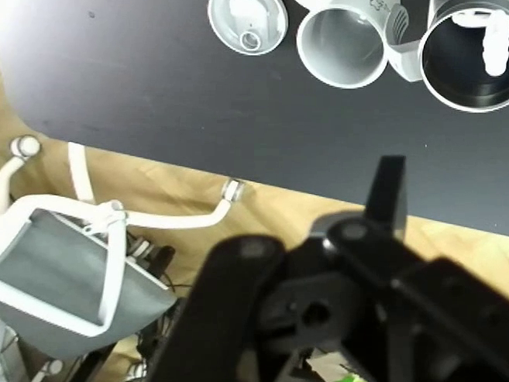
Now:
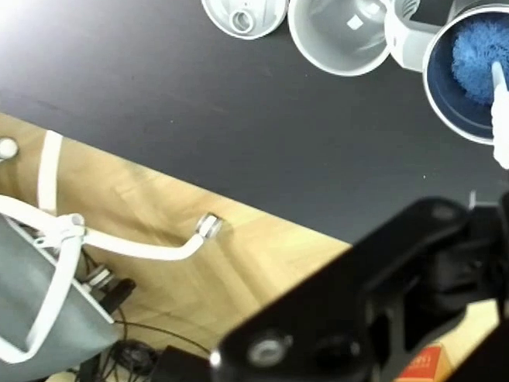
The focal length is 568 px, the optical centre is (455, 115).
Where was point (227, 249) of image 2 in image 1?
[252, 208]
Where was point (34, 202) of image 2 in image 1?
[72, 194]
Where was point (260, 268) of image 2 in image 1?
[286, 220]
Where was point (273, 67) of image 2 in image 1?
[281, 72]
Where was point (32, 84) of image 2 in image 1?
[73, 111]
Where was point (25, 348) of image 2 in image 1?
[99, 322]
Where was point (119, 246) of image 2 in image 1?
[156, 222]
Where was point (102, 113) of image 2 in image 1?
[140, 128]
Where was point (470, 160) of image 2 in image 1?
[463, 128]
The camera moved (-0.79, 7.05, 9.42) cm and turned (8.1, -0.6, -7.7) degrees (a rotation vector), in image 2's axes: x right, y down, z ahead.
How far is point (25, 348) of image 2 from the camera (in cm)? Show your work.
Match in image 1: (99, 322)
Lens distortion: small
With the camera's turn undone = (99, 322) rotated by (-8.1, 0.6, 7.7) degrees = (56, 363)
Shift in x = 56 - 25 = 31 px
Pixels from centre = 56 - 455 = -399 px
Depth = (focal length × move right - pixels from centre × move ahead) / shift = (568 × (-0.79) - (-399) × 9.42) / 31 = (-448.72 - (-3758.58)) / 31 = 3309.86 / 31 = 106.8 cm
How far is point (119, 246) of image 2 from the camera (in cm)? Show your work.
Match in image 1: (156, 222)
Lens distortion: small
With the camera's turn undone = (156, 222) rotated by (-8.1, 0.6, 7.7) degrees = (137, 264)
Shift in x = 137 - 119 = 18 px
Pixels from centre = 137 - 455 = -318 px
Depth = (focal length × move right - pixels from centre × move ahead) / shift = (568 × (-0.79) - (-318) × 9.42) / 18 = (-448.72 - (-2995.56)) / 18 = 2546.84 / 18 = 141.5 cm
